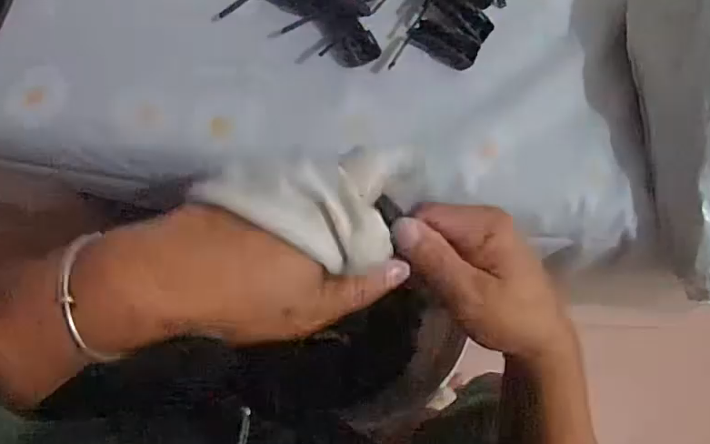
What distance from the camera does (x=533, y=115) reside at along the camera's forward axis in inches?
14.66

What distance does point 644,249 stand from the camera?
384 mm

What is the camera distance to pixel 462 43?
0.374 m

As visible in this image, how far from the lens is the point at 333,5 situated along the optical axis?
363 mm

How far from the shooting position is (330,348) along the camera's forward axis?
0.671 meters

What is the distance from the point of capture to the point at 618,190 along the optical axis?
0.371m

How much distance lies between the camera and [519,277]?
287 millimetres

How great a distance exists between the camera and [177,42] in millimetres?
347

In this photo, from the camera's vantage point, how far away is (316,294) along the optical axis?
250 mm
